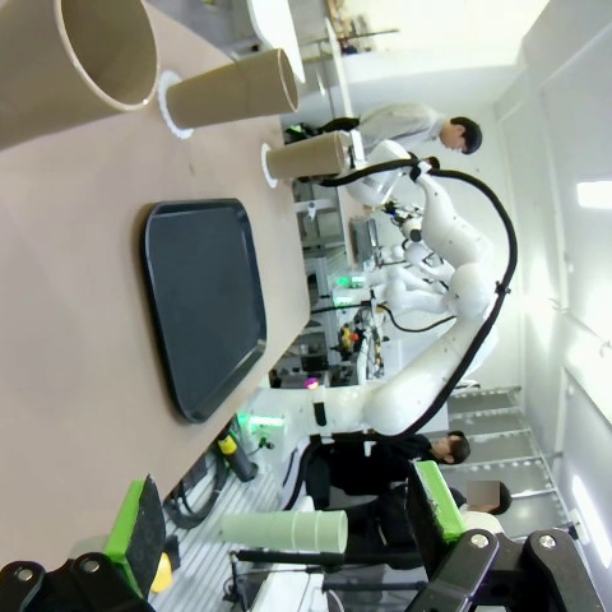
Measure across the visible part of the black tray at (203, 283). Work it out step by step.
Physical span ~ 26.3 cm
Opposite edges: (189, 202), (223, 399)
Span in the image = sqrt((223 - 189)**2 + (399 - 202)**2) = 200 px
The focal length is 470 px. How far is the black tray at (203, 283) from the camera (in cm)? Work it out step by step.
Depth = focal length * physical span / span in the image = 470 * 26.3 / 200 = 61.8 cm
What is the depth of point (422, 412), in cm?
94.7
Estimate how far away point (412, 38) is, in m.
3.497
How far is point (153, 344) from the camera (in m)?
0.488
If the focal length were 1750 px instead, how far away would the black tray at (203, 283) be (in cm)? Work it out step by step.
Depth = focal length * physical span / span in the image = 1750 * 26.3 / 200 = 230.1 cm
